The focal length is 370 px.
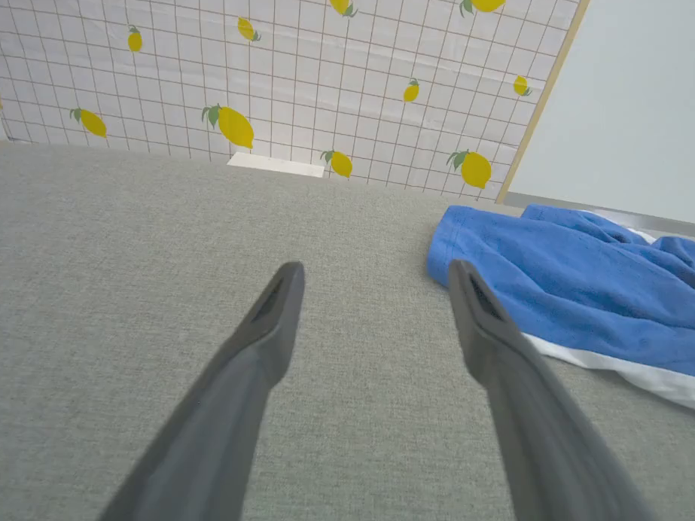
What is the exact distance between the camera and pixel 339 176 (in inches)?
36.19

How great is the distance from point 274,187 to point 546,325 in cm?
27.2

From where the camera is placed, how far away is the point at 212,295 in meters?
0.24

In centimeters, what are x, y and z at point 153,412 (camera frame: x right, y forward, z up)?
(-9.3, 17.9, -7.2)

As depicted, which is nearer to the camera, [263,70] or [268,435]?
[268,435]

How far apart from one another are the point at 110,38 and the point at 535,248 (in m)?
0.91

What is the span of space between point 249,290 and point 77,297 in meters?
0.10

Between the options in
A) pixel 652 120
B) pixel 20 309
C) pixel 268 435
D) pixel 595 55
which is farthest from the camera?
pixel 652 120

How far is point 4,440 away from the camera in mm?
161

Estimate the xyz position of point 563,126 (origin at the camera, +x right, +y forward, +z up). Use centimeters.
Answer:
(60.3, 99.1, 37.8)

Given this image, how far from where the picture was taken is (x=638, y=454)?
0.637 ft

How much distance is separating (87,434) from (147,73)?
85.1 centimetres

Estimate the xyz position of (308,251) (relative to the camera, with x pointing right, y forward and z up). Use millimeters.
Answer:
(-31, 289, 8)

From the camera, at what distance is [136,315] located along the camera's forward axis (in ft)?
0.72

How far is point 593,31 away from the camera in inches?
33.20

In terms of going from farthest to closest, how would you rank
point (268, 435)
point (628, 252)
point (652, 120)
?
1. point (652, 120)
2. point (628, 252)
3. point (268, 435)

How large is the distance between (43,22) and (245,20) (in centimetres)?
42.5

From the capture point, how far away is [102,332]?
0.21m

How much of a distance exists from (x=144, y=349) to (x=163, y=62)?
0.79 meters

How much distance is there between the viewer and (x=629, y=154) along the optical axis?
1032 mm

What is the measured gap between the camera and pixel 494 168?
0.89m

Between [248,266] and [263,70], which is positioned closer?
[248,266]

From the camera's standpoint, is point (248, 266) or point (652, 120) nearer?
point (248, 266)
